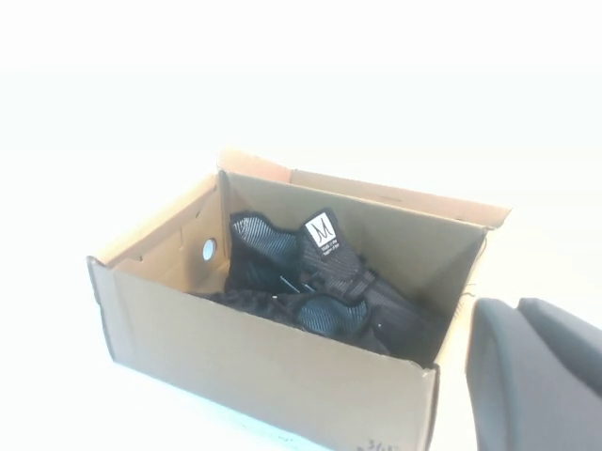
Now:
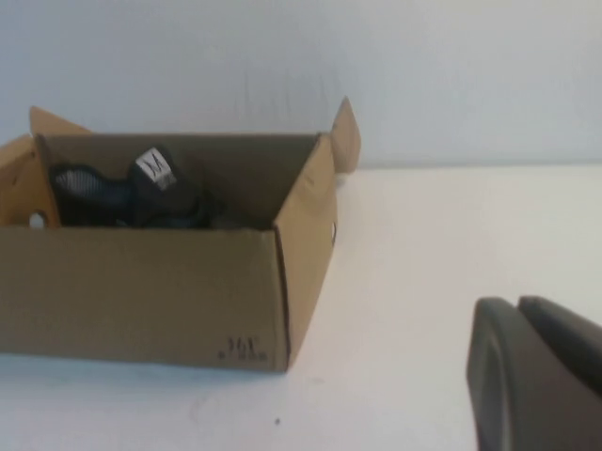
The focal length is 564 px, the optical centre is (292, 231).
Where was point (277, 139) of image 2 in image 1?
[444, 224]
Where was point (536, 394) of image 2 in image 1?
on the gripper
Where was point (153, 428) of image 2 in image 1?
out of view
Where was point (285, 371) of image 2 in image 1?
out of view
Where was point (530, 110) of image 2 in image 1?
out of view
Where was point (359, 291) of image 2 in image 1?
hidden
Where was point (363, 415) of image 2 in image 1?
out of view
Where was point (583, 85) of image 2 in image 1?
out of view
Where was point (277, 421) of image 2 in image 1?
out of view
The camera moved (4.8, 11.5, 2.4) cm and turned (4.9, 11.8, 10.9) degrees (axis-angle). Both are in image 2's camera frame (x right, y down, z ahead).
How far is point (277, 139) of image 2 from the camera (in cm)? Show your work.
In image 1: (444, 224)
Lens distortion: small
Without the rotation = (444, 224) rotated by (-4.9, -11.8, -10.9) degrees = (326, 255)
Parallax in y = 255 - 139 = 116 px
Pixels from centre = 255 - 231 = 24 px
Depth = (focal length * move down - pixels from centre * move ahead) / parallax = (564 * 11.5 - 24 * 2.4) / 116 = (6486 - 57.6) / 116 = 6428.4 / 116 = 55.4 cm
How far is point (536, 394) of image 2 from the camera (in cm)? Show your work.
In image 1: it moves with the camera, so can't triangulate
Depth by eye ~ 7.9 cm
